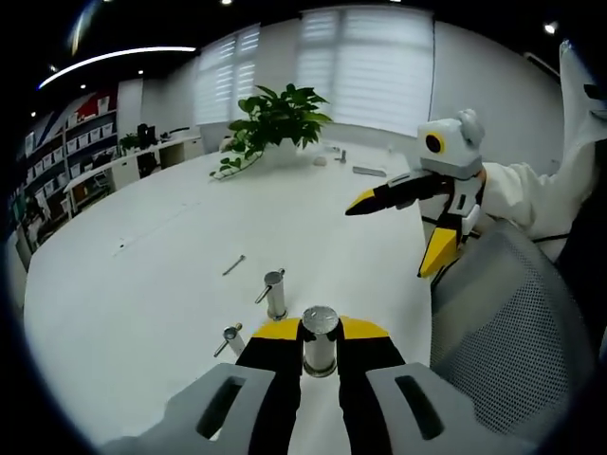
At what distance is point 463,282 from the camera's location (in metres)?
0.23

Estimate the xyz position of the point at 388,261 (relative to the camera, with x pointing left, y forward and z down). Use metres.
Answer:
(-0.127, 0.336, 0.053)

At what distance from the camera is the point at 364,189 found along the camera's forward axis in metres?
0.65

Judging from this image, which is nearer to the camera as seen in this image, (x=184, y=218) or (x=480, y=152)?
(x=480, y=152)

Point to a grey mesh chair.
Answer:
(502, 313)

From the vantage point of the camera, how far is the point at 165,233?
0.35 m

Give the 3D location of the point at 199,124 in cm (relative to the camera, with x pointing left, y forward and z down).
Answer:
(228.7, 303.8, -209.3)

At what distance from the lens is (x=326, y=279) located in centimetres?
29.1

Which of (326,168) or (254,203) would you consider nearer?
(254,203)

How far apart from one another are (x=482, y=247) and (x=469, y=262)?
0.03 meters

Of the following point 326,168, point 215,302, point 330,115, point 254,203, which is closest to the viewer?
point 215,302

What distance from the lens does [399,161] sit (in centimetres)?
119.7

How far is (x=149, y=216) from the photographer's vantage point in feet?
1.31

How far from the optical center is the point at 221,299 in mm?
238

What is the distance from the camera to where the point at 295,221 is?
1.406 ft

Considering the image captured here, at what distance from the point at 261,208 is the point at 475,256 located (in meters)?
0.45

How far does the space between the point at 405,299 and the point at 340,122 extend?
2350 mm

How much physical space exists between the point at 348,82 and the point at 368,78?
0.814 ft
